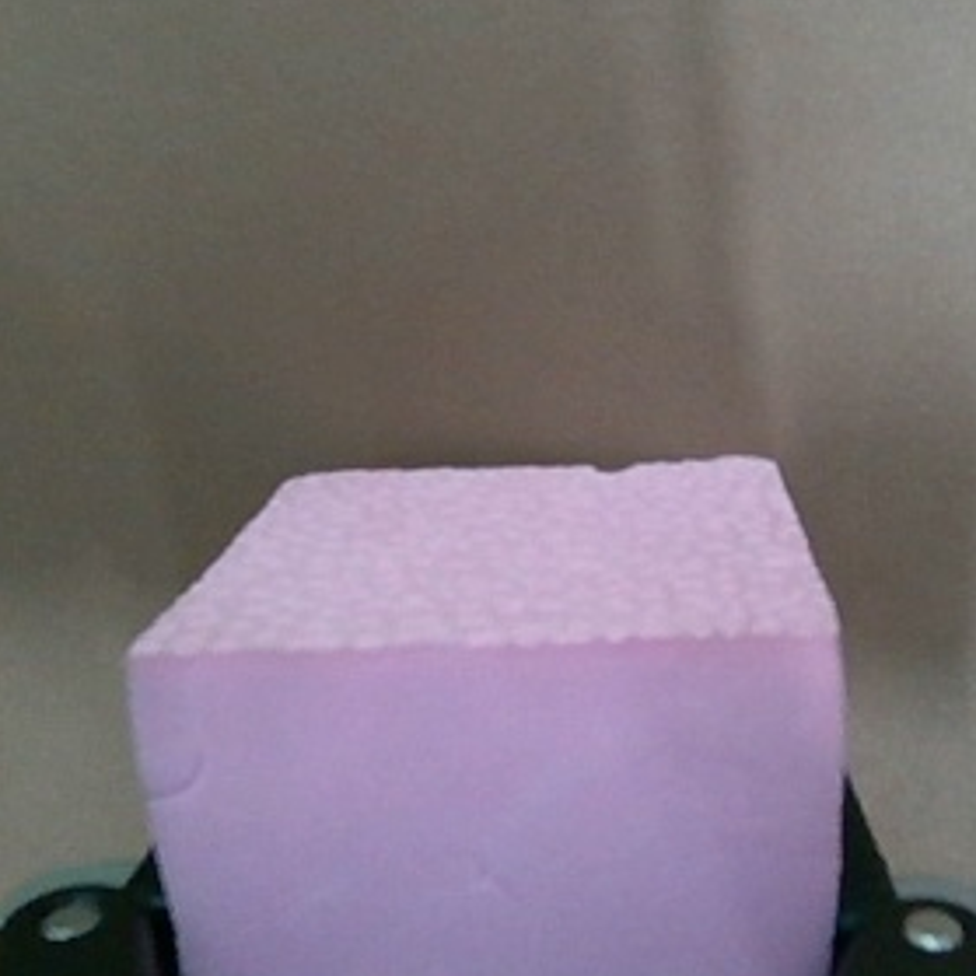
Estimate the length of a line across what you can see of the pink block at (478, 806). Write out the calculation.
True size ≈ 5.6 cm
Edge pixels: (152, 806), (837, 806)
Size in the image = 837 − 152 = 685 px
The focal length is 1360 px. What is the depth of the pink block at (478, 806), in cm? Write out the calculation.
Distance = focal length × true size / size in the image = 1360 × 5.6 / 685 = 11.1 cm
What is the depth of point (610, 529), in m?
0.140
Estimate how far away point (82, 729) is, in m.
0.185
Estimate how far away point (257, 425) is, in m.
0.175
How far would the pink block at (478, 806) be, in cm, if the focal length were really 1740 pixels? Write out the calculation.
Distance = focal length × true size / size in the image = 1740 × 5.6 / 685 = 14.2 cm
